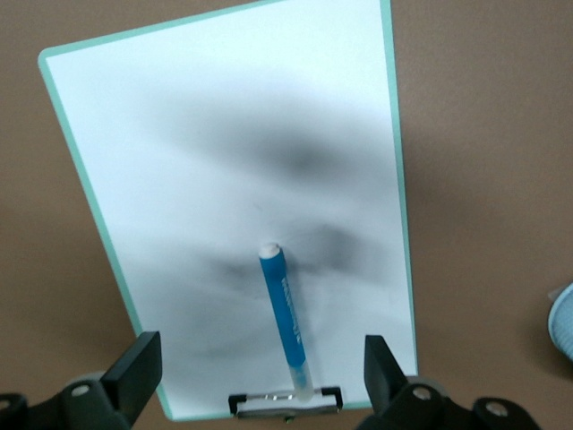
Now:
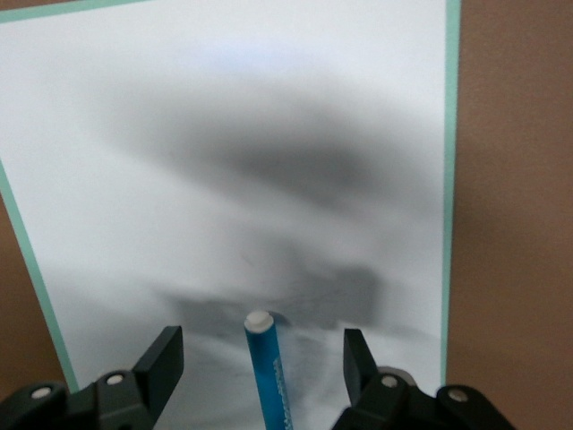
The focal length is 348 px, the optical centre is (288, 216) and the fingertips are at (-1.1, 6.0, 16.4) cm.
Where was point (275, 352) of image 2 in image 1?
[282, 273]
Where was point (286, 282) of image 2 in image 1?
[287, 222]
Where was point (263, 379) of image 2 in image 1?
[275, 293]
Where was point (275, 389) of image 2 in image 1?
[284, 301]
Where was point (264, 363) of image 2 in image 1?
[275, 282]
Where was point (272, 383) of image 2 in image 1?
[282, 297]
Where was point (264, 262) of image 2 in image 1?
[270, 207]
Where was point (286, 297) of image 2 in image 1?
[288, 233]
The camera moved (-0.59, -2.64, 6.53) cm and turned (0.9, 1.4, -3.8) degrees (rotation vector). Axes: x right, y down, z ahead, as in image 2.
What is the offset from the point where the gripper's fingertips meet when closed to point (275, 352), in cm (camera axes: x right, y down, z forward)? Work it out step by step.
Same point in image 1: (282, 273)
Lens distortion: small
Without the rotation = (282, 273) rotated by (-0.9, -1.4, 3.8) degrees = (270, 278)
Parallax in y = 278 - 352 = -74 px
Pixels from centre = 278 - 216 = 62 px
Depth = (focal length × move down - pixels from centre × move ahead) / parallax = (348 × (-2.64) - 62 × 6.53) / (-74) = (-918.72 - 404.86) / (-74) = -1323.58 / (-74) = 17.9 cm
Right of the camera = (x - centre x) × depth / focal length = (275 - 288) × 17.9 / 348 = -0.7 cm
Down from the camera = (y - centre y) × depth / focal length = (352 - 216) × 17.9 / 348 = 7.0 cm
Offset = (right, down, depth) - fingertips = (-0.7, 7.0, 17.9) - (-1.1, 6.0, 16.4) = (0.4, 1.0, 1.5) cm
Between the fingers? maybe
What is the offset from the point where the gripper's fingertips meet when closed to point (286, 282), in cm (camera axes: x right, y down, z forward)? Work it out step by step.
Same point in image 1: (287, 222)
Lens distortion: small
Without the rotation = (287, 222) rotated by (-0.9, -1.4, 3.8) degrees = (278, 227)
Parallax in y = 227 - 282 = -55 px
Pixels from centre = 227 - 216 = 11 px
Depth = (focal length × move down - pixels from centre × move ahead) / parallax = (348 × (-2.64) - 11 × 6.53) / (-55) = (-918.72 - 71.83) / (-55) = -990.55 / (-55) = 18.0 cm
Right of the camera = (x - centre x) × depth / focal length = (286 - 288) × 18.0 / 348 = -0.1 cm
Down from the camera = (y - centre y) × depth / focal length = (282 - 216) × 18.0 / 348 = 3.4 cm
Offset = (right, down, depth) - fingertips = (-0.1, 3.4, 18.0) - (-1.1, 6.0, 16.4) = (1.0, -2.6, 1.6) cm
Between the fingers? no
